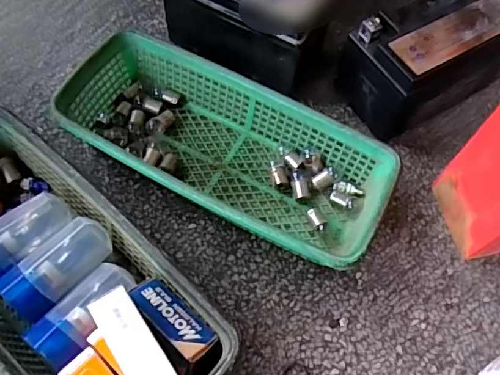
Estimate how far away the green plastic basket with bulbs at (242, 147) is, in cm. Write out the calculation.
Opposite edges: (73, 72), (380, 219)
Physical span: about 30.6 cm
Span in the image = sqrt((380 - 73)^2 + (219 - 72)^2) = 340 px
Focal length: about 480 px
Distance from the camera = focal length * physical span / span in the image = 480 * 30.6 / 340 = 43.2 cm
